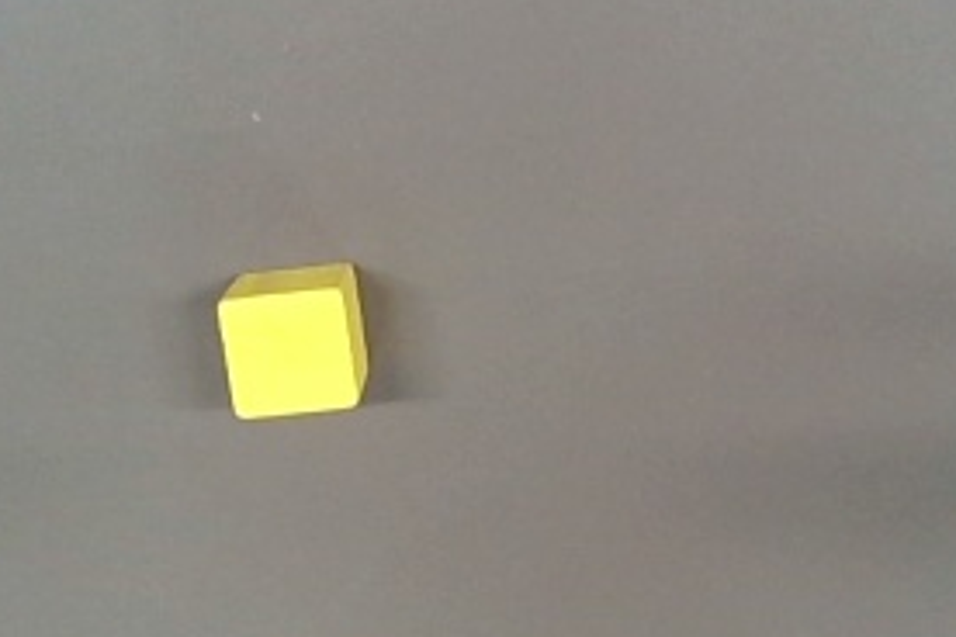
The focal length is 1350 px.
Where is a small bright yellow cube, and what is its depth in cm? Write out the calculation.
Location: (292, 337)
Edge pixels: (285, 272), (301, 413)
Size in pixels = sqrt((301 - 285)**2 + (413 - 272)**2) = 142 px
Real size ~ 5.6 cm
Distance from the camera = focal length * real size / size in pixels = 1350 * 5.6 / 142 = 53.2 cm
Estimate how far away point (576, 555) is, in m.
0.603
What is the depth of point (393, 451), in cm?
59.0
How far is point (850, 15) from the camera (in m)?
0.545
